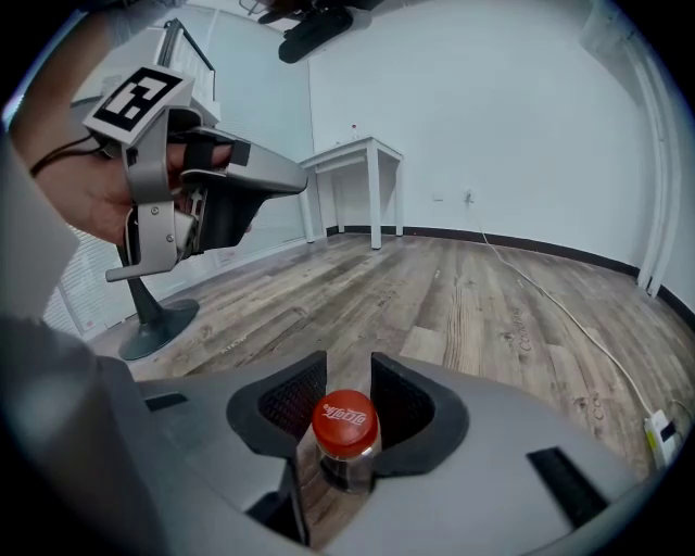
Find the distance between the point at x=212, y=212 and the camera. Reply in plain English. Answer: The camera sees the point at x=212, y=212 at a depth of 116 millimetres.
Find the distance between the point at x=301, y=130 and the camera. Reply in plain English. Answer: The camera sees the point at x=301, y=130 at a depth of 1280 millimetres.
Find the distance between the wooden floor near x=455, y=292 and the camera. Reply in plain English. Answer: The camera sees the wooden floor near x=455, y=292 at a depth of 555 millimetres.
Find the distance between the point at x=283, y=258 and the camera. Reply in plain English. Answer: The camera sees the point at x=283, y=258 at a depth of 1130 millimetres.
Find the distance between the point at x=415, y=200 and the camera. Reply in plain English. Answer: The camera sees the point at x=415, y=200 at a depth of 1377 millimetres.
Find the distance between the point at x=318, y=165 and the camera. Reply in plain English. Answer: The camera sees the point at x=318, y=165 at a depth of 1203 millimetres.
